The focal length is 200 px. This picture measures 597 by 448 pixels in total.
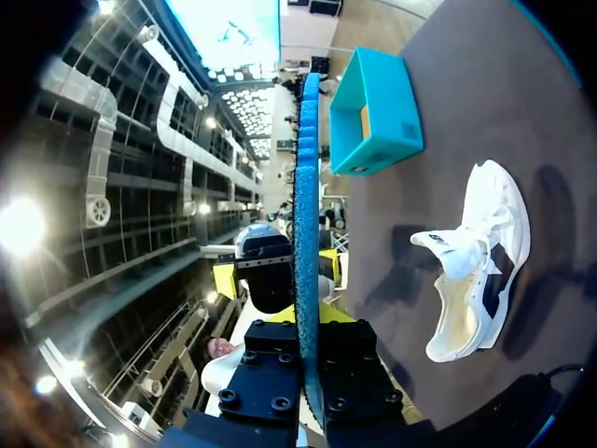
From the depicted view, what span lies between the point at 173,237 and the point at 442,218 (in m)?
6.378

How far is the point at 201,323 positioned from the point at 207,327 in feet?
1.095

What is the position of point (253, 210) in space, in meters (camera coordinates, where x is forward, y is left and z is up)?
(7.079, 2.171, 0.711)

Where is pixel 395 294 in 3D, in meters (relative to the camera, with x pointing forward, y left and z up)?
(0.522, -0.246, -0.191)

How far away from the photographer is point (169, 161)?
4270 mm

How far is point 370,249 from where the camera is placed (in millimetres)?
707

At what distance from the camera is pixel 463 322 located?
0.663 feet

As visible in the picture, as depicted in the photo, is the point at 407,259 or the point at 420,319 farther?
the point at 407,259

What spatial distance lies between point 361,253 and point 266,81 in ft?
23.262

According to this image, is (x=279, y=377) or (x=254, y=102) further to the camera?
(x=254, y=102)

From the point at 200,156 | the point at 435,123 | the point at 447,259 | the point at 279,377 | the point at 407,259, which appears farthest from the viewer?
the point at 200,156

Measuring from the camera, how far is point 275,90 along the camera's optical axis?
217.81 inches

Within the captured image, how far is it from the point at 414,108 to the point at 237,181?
739.6 cm

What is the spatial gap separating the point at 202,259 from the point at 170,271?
1.875 meters

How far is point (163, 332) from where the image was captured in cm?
367.6

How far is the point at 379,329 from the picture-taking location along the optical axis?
0.595 metres

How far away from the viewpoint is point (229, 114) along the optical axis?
240.81 inches

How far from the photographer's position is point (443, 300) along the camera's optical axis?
0.219 metres

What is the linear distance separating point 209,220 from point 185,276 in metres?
2.336

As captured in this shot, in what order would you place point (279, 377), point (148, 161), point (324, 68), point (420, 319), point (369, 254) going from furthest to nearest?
point (324, 68)
point (148, 161)
point (369, 254)
point (420, 319)
point (279, 377)

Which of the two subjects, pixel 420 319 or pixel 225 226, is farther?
pixel 225 226

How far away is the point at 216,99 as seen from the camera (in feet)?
18.176

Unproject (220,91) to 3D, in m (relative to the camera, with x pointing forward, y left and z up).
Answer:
(5.325, 3.331, 5.038)
